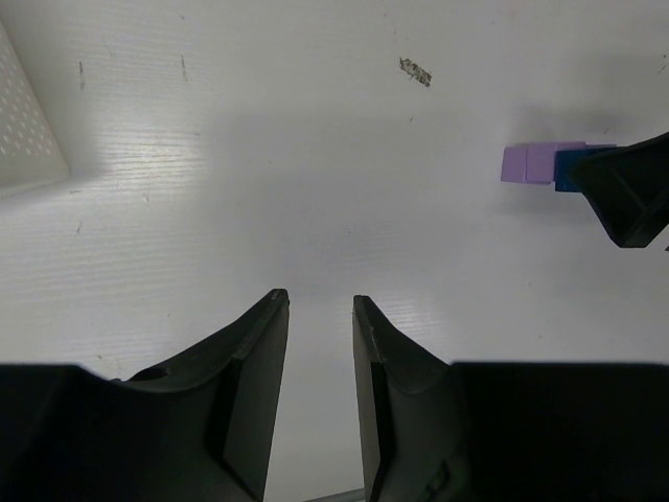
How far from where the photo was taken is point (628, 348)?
0.463 meters

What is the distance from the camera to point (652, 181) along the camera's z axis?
22.6cm

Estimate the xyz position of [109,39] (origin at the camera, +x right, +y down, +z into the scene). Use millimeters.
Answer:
(-146, -140, 264)

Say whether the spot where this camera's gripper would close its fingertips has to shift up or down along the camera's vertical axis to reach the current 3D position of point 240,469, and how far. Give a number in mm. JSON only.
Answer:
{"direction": "down", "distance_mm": 28}

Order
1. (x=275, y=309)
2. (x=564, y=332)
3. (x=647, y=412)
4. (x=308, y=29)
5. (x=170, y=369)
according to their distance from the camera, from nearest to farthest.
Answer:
(x=647, y=412)
(x=170, y=369)
(x=275, y=309)
(x=308, y=29)
(x=564, y=332)

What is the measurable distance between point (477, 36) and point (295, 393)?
337mm

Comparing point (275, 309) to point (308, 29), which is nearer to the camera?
point (275, 309)

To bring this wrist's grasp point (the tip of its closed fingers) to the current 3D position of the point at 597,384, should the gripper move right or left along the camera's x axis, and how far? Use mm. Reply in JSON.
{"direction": "right", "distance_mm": 28}

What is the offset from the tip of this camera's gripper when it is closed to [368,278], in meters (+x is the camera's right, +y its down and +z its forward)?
(0.035, 0.004, 0.205)

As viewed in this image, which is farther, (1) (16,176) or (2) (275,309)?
(1) (16,176)

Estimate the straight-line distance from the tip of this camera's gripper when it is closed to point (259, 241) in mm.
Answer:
181

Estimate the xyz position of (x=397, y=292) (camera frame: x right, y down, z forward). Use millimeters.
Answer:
(56, 33, 365)

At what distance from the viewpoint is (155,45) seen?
27.2 cm

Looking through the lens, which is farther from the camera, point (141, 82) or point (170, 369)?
point (141, 82)

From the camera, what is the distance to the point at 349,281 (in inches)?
13.78

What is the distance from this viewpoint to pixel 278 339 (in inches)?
5.46

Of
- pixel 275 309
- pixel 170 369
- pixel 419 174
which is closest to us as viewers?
pixel 170 369

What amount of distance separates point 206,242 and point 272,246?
0.050 meters

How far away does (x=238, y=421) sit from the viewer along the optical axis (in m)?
0.083

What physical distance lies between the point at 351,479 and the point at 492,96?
1.234ft

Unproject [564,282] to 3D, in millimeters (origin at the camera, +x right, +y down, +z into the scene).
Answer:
(235, 29, 416)

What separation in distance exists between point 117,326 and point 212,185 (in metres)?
0.128

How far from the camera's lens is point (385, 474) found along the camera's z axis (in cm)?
7.0

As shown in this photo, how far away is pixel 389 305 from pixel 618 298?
0.270 m

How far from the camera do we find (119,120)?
0.276 meters

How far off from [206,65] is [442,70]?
18.4 cm

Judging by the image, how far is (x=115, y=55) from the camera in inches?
10.51
